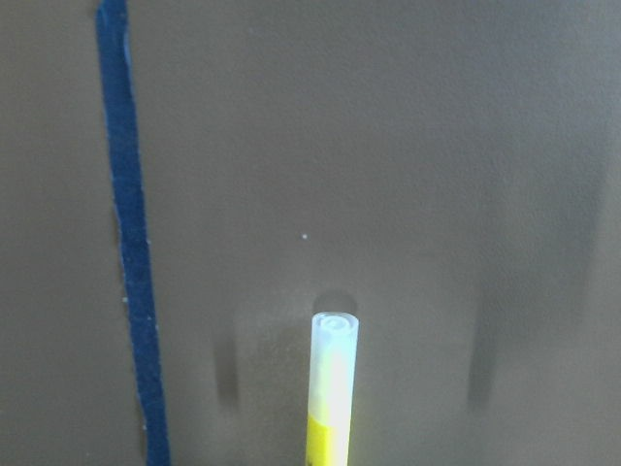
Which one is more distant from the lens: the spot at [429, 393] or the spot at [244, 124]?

the spot at [429, 393]

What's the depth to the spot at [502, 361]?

0.164 m

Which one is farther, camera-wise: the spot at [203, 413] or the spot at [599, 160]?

the spot at [203, 413]

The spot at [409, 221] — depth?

0.150 m

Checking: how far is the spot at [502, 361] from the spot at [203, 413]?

0.113 m

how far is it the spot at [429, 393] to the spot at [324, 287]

0.058 m

